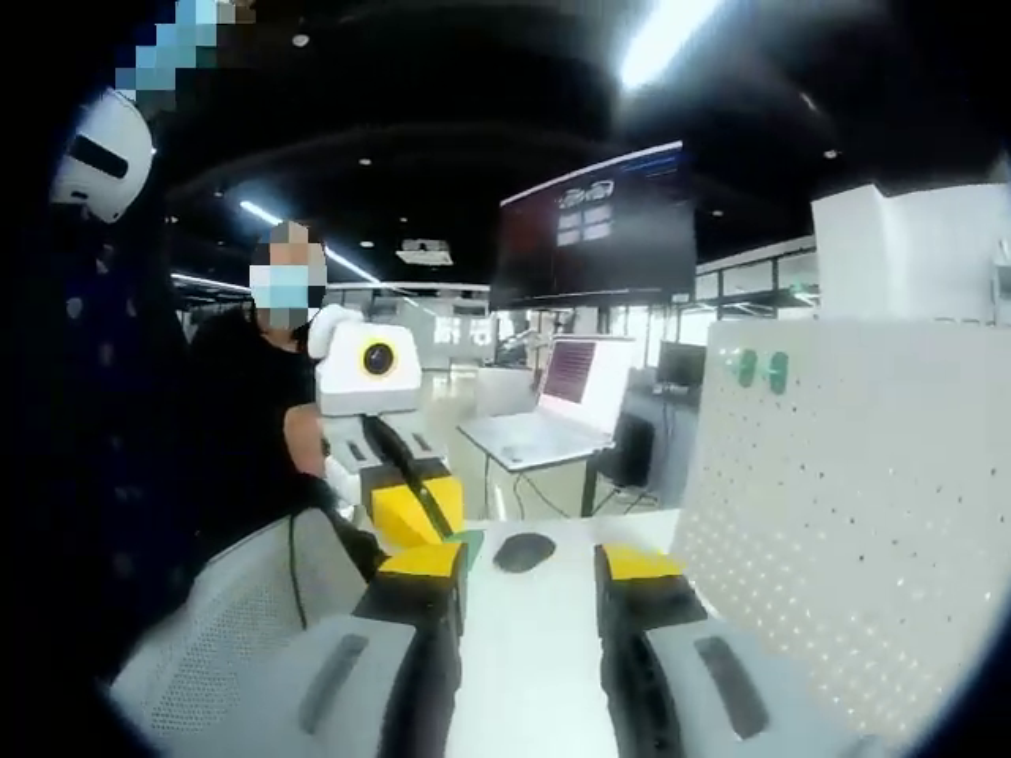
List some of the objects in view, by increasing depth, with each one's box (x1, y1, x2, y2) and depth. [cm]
- green plastic hook: [768, 352, 790, 395]; 27.7 cm
- green plastic hook: [738, 349, 758, 388]; 32.6 cm
- black computer mouse: [493, 532, 556, 573]; 45.7 cm
- large black monitor: [490, 142, 697, 310]; 61.7 cm
- silver laptop: [460, 336, 635, 472]; 82.4 cm
- large black monitor: [656, 341, 706, 388]; 269.4 cm

